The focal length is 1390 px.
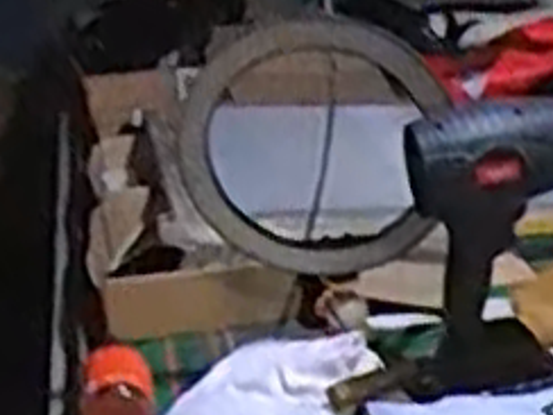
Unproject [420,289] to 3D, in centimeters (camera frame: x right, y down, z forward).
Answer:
(14.8, 8.4, 142.5)

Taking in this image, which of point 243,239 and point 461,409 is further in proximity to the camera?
point 243,239

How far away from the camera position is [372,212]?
1.561 m

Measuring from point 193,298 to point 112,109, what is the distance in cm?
93.2

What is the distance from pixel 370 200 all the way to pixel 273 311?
16.7 cm

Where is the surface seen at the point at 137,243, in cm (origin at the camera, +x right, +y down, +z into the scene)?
(-17.8, 4.7, 181.3)

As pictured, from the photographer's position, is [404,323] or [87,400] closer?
[87,400]

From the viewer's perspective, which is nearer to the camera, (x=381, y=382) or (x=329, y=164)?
(x=381, y=382)

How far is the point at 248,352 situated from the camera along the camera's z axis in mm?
1398

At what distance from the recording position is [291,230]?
1552 millimetres

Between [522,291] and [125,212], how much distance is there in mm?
538

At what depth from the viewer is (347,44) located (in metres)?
1.332

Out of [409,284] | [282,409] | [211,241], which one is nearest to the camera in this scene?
[282,409]

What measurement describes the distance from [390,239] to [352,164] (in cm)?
17.9

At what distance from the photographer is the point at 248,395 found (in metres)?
1.282

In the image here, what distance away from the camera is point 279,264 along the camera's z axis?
1.571 m

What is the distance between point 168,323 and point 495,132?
47.2 centimetres

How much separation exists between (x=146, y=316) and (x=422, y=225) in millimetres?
331

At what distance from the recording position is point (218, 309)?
1504 millimetres

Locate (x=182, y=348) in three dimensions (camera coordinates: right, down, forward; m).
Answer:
(-0.100, 0.151, 1.511)

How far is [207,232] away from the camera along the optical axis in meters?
1.599

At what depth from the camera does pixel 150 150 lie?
2.342m

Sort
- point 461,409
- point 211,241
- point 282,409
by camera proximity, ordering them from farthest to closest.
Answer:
1. point 211,241
2. point 282,409
3. point 461,409
